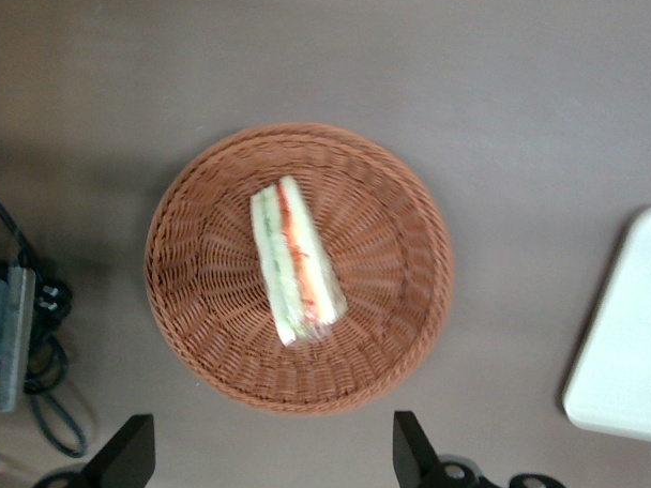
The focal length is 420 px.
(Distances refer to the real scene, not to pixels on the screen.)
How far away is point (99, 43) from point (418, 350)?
42.8 centimetres

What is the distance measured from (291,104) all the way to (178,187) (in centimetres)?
13.6

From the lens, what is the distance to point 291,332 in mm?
328

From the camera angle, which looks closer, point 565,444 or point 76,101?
point 76,101

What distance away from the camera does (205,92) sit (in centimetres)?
41.0

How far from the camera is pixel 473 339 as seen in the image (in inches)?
18.29

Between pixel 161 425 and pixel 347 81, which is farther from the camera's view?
pixel 161 425

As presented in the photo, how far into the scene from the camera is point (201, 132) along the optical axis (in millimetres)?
418

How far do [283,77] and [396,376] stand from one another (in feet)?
1.04

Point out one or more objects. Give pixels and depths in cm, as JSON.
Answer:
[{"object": "wedge sandwich", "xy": [296, 267], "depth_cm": 34.7}, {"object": "round wicker basket", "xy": [193, 315], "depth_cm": 43.4}]

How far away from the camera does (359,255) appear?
42.8cm

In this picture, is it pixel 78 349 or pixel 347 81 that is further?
pixel 78 349

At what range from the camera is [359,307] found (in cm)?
44.6

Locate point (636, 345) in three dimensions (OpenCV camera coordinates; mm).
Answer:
(354, 115, 459)

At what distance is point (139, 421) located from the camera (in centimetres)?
13.3

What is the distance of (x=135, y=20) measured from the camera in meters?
0.40

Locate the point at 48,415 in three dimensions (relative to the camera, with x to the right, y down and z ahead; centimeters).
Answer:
(-32.5, 20.2, 48.7)

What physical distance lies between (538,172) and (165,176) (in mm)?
381
